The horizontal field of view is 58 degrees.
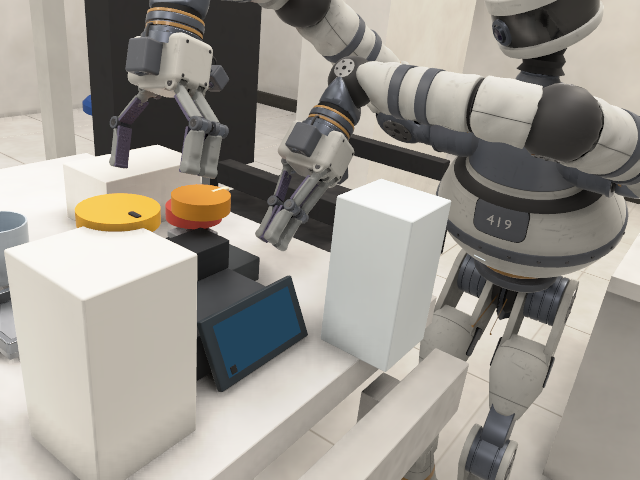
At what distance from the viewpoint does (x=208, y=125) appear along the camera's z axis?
0.596 metres

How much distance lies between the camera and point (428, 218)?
58.2cm

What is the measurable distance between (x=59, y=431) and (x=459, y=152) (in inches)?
29.41

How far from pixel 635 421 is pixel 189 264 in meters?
1.380

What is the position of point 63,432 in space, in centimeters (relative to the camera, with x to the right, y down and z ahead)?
(-20.2, 15.2, 45.4)

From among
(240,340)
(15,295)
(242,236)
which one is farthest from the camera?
(242,236)

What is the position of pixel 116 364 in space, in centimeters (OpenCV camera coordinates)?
(-14.7, 9.0, 41.6)

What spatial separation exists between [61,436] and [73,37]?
486.7 centimetres

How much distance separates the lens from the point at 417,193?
629 mm

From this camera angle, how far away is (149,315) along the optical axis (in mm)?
427

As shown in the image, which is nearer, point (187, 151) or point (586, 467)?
point (187, 151)

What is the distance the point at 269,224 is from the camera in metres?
0.721

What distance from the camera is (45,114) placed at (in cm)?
236.9

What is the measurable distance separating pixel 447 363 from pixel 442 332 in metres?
0.433

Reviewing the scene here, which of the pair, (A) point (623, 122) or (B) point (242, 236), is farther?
(B) point (242, 236)

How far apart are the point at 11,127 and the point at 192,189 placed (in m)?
4.115

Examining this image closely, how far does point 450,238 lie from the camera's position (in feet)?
10.147

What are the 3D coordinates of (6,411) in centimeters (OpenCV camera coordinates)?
(-28.4, 15.6, 52.2)

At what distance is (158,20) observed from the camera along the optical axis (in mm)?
616

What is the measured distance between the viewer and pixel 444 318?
118.5 centimetres

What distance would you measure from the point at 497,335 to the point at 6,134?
11.635ft

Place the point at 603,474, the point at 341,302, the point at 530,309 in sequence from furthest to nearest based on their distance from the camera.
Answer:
the point at 603,474 → the point at 530,309 → the point at 341,302
